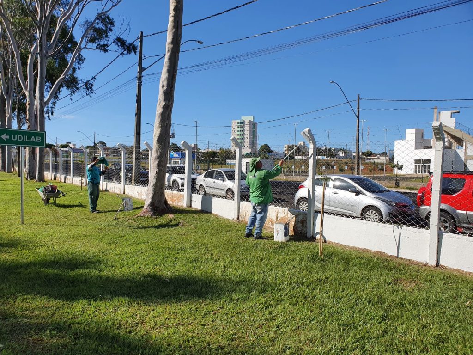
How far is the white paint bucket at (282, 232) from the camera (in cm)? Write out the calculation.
Edge pixels: (281, 222), (281, 242)
True size: about 36.7 cm
Apparent size = 242 - 222 = 20 px
Focal length: about 330 px
Depth = focal length * true size / apparent size = 330 * 36.7 / 20 = 605.6 cm
